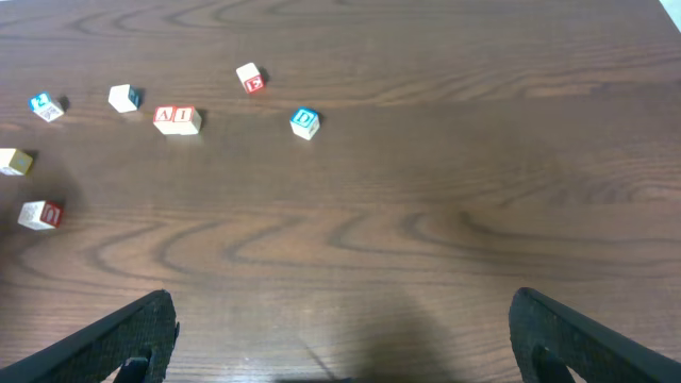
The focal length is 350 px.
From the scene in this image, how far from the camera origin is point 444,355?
1.248 feet

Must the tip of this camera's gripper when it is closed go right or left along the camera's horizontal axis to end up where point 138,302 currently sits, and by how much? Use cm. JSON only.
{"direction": "left", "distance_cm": 4.9}

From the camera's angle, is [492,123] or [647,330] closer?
[647,330]

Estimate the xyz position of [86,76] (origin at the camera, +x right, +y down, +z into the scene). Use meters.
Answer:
(-0.447, -0.203, 0.610)

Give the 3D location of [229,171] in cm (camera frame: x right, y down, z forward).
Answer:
(-15.7, -2.6, 50.3)

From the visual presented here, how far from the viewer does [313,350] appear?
394 millimetres

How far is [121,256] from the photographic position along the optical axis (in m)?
0.461

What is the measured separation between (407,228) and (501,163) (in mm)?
164

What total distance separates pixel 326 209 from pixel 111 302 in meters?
0.299

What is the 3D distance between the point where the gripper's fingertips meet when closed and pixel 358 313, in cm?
33.2

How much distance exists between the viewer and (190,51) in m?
0.615

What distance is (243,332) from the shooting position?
40.9cm

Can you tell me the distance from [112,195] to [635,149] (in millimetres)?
740

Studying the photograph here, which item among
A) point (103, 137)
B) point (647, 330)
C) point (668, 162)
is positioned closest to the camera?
point (647, 330)

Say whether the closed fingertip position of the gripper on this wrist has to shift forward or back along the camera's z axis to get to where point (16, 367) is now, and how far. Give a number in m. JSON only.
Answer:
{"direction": "back", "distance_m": 0.034}

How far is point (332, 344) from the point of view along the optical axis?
0.395m

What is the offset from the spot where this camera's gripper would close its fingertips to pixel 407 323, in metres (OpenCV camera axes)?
(0.081, 0.120, 0.303)

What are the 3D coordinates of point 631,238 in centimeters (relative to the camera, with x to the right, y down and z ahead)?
(35.8, 6.0, 41.6)

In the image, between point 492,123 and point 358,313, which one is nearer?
point 358,313

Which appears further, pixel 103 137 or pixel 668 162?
pixel 103 137

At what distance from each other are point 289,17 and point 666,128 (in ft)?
2.011

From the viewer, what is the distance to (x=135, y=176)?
513mm

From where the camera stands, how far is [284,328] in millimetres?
406

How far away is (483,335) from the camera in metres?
0.386

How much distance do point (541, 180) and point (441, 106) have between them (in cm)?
17.3

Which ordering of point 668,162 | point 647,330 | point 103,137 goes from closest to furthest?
point 647,330 → point 668,162 → point 103,137

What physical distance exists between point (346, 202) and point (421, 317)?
6.71 inches
